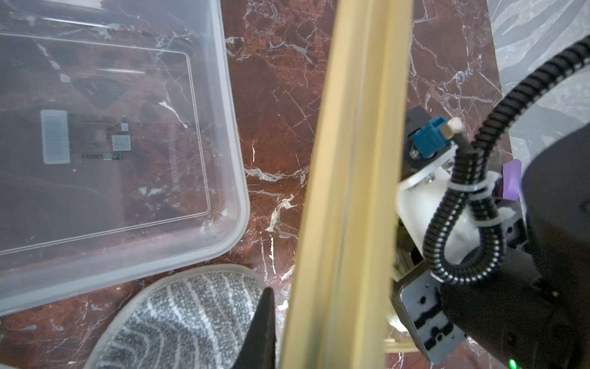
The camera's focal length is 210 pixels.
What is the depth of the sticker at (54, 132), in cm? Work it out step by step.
Physical size: about 3.5 cm
Edges: (53, 110), (56, 163)
Size in the image = sqrt((56 - 53)^2 + (163 - 110)^2) = 53 px
Depth = focal length * physical size / size in the image = 210 * 3.5 / 53 = 13.9 cm
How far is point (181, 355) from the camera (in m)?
0.126
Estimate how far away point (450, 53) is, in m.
0.357
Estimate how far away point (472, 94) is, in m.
0.377
